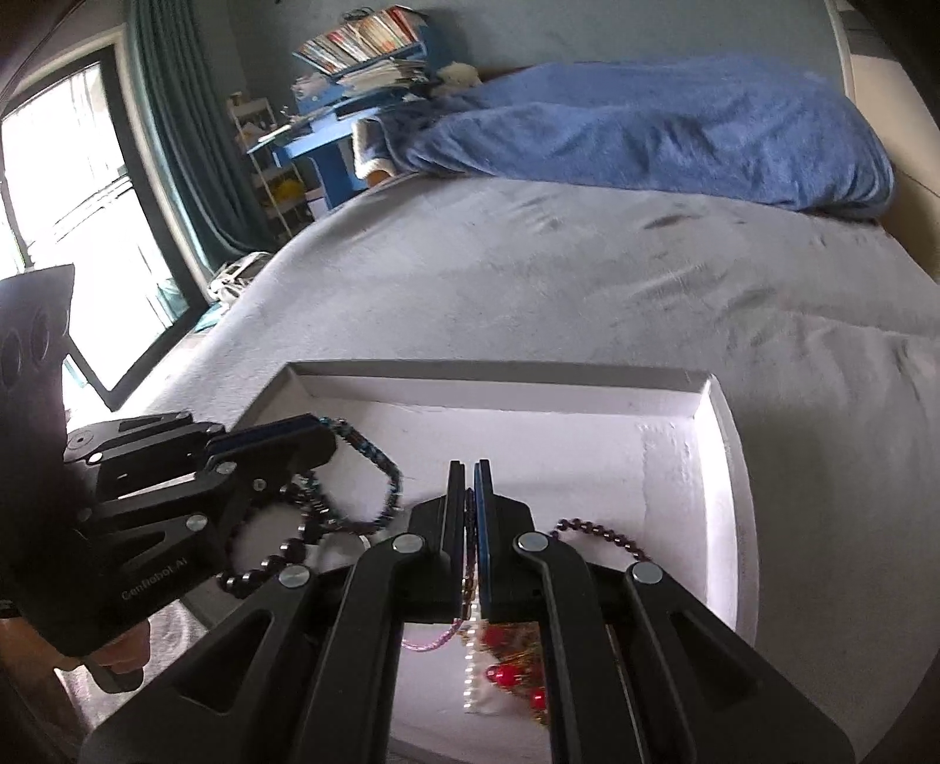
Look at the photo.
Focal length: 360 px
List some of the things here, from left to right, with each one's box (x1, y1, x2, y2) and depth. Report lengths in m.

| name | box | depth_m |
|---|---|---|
| black beaded bracelet | [216, 417, 401, 599] | 0.177 |
| white cardboard box | [236, 361, 758, 764] | 0.170 |
| blue desk | [273, 87, 409, 209] | 1.604 |
| black beaded bracelet | [550, 518, 650, 562] | 0.139 |

